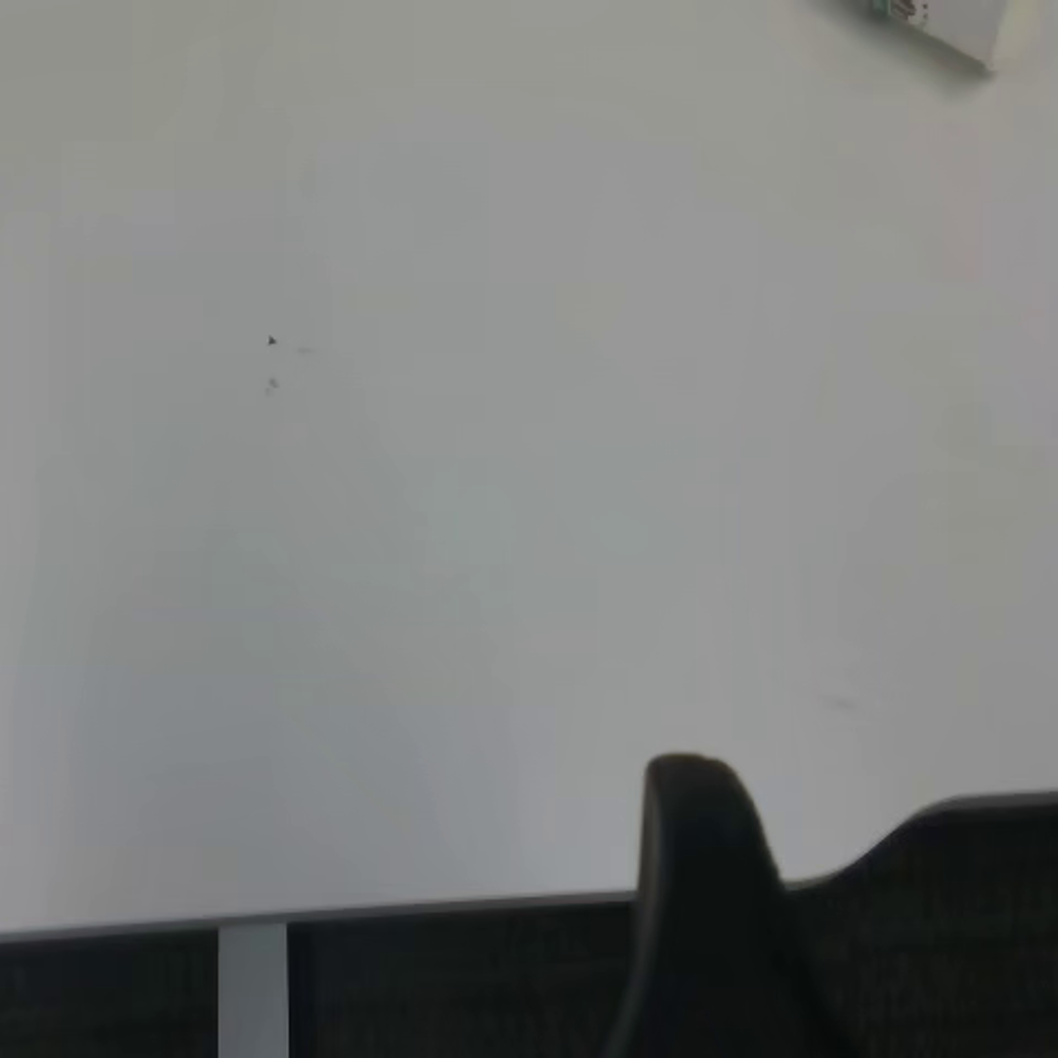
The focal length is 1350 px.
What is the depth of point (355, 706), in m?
0.502
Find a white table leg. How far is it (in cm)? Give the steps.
Position in the image: (252, 992)
Endpoints: (219, 990), (287, 990)
Span in pixels = 287 - 219 = 68 px
Physical span ≈ 6.5 cm
Distance = focal length * physical span / span in pixels = 1350 * 6.5 / 68 = 129.0 cm
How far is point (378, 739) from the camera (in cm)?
49.6
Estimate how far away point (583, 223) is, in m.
0.599
